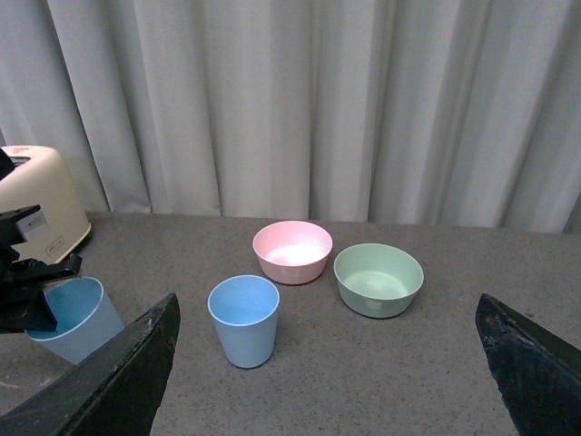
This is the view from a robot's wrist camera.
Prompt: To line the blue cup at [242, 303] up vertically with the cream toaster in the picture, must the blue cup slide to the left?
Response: yes

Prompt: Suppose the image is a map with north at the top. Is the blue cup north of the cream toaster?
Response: no

